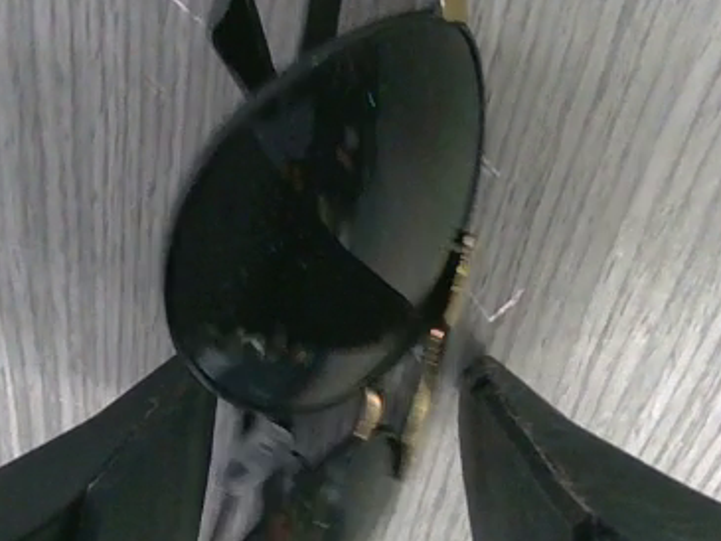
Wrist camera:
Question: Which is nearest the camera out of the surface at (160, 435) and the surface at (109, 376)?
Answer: the surface at (160, 435)

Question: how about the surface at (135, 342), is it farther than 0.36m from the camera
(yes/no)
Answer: no

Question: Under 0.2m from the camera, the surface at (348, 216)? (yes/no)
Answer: yes

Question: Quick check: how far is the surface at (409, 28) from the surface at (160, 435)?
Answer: about 0.058m

